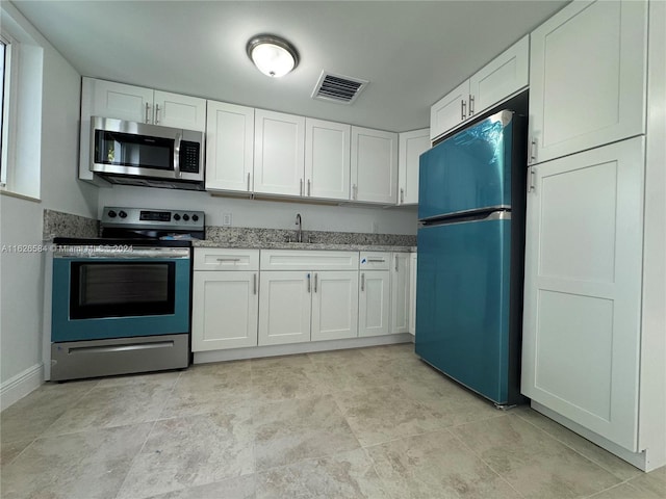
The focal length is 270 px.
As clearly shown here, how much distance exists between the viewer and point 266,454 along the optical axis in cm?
110

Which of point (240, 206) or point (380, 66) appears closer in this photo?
point (380, 66)

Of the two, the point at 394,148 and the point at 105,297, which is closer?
the point at 105,297

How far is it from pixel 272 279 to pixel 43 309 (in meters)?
1.40

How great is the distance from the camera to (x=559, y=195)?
50.9 inches

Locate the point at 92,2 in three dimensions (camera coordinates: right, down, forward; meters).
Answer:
(-1.23, -1.26, 1.35)

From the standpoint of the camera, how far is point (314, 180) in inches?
97.8

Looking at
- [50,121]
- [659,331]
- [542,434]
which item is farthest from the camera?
[50,121]

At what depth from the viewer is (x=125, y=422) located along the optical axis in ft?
4.22

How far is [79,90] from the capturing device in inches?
76.5

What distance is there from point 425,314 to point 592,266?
3.41ft

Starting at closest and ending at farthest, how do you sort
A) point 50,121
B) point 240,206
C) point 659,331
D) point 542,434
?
1. point 659,331
2. point 542,434
3. point 50,121
4. point 240,206

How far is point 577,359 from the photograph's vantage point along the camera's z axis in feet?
4.00

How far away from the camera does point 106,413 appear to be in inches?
53.5

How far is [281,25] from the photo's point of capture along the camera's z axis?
145 centimetres

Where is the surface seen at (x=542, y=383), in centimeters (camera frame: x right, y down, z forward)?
(108, 69, 136)

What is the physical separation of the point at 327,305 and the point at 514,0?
2137 millimetres

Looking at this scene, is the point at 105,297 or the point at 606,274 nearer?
the point at 606,274

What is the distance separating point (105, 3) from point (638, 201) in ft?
8.53

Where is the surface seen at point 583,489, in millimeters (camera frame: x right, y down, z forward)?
(909, 872, 965)

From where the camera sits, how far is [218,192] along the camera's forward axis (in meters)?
2.40

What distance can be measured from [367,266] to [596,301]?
147 cm

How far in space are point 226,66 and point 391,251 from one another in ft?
6.17
